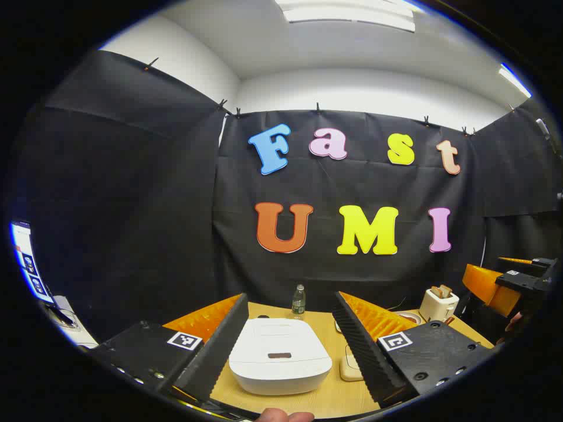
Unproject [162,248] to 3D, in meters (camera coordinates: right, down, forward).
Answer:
(-0.566, 0.197, 0.737)

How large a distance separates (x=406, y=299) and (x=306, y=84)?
7.112ft

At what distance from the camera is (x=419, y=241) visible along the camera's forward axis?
810 millimetres

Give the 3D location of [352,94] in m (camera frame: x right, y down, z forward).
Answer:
(0.592, -1.172, 1.259)

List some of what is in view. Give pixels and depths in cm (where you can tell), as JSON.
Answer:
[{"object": "screen", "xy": [28, 261]}, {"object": "white rice cooker", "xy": [280, 361]}, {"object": "small bottle", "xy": [298, 299], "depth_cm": 67.9}]

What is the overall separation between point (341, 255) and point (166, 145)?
3.609 feet

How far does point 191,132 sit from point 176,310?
3.573ft

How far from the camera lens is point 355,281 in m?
0.86

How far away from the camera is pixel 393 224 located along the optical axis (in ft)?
2.88

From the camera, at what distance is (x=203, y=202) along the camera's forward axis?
98.7cm

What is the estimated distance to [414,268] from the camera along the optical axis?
79.0 centimetres

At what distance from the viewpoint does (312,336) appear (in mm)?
371

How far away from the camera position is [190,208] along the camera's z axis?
2.987 ft

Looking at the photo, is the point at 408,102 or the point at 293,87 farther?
the point at 293,87

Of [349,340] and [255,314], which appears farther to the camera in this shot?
[255,314]

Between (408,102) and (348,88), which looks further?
(348,88)

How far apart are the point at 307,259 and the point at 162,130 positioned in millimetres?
1056

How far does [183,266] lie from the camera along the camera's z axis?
0.83 m
